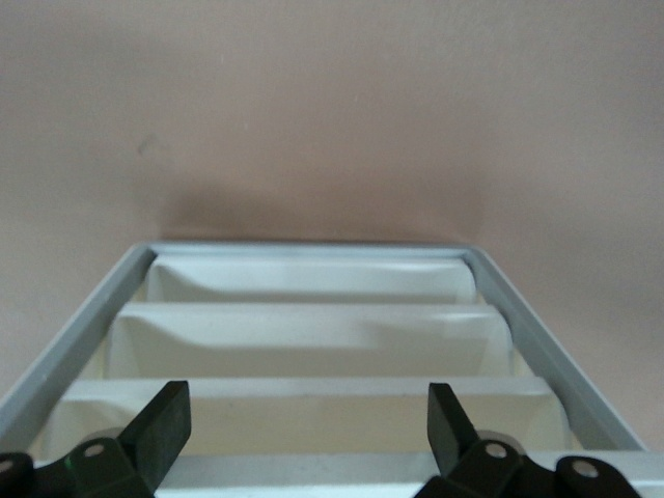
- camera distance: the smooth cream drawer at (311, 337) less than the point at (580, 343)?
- Yes.
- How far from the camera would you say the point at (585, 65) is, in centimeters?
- The camera is 27.9 centimeters from the point at (585, 65).
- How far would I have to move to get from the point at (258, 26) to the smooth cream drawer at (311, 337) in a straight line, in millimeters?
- Somewhere around 208 millimeters.
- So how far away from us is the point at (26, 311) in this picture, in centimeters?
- Its depth is about 36.3 centimeters.
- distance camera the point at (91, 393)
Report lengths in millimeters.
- 193 millimeters, roughly.
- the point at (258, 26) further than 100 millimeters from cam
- Yes.
